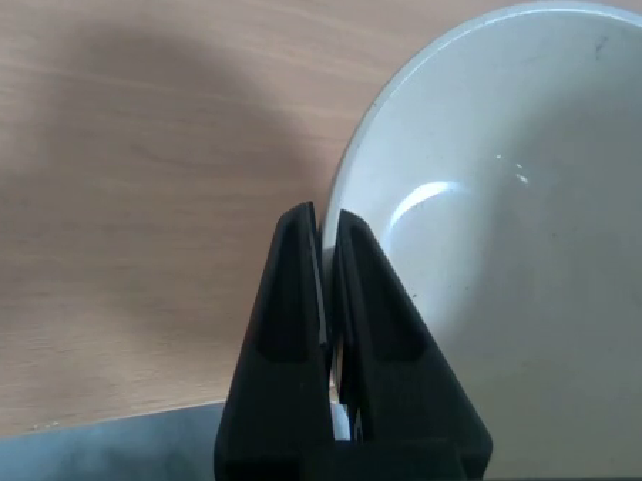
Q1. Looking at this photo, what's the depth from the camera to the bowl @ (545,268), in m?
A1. 0.173

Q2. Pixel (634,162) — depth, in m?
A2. 0.162

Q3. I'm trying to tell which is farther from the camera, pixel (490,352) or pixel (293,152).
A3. pixel (293,152)

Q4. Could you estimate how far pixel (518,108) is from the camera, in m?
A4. 0.155

